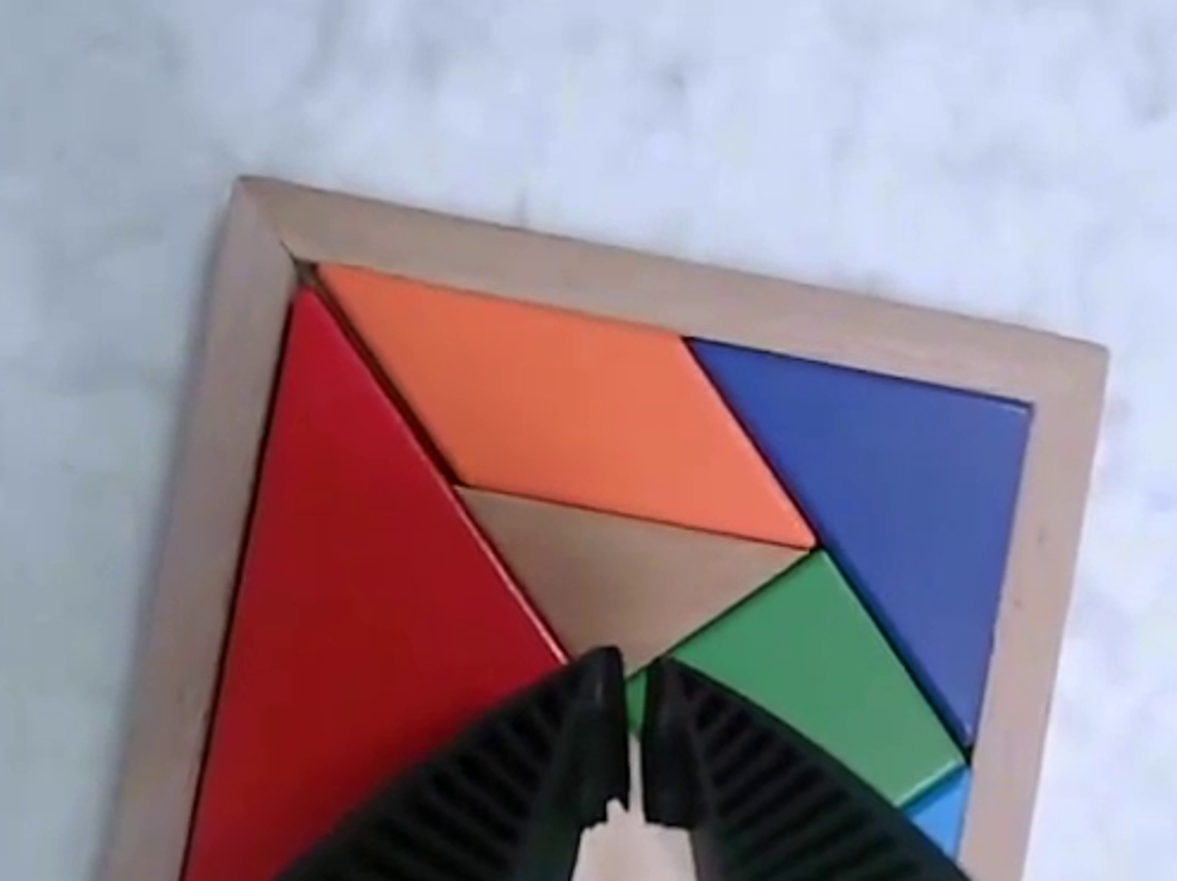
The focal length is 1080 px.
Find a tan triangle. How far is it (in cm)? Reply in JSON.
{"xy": [636, 586], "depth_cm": 14.4}
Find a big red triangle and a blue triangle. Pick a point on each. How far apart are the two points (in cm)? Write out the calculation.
Big red triangle: pixel (380, 629), depth ~ 14.4 cm
Blue triangle: pixel (901, 469), depth ~ 14.5 cm
Difference across the image ~ 7.3 cm
Depth difference = 14.5 - 14.4 = 0.1 cm
Distance = sqrt(difference across the image**2 + depth difference**2) = sqrt(7.3**2 + 0.1**2) = 7.3 cm
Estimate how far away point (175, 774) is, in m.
0.144
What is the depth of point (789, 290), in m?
0.146
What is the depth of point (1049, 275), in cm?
15.5
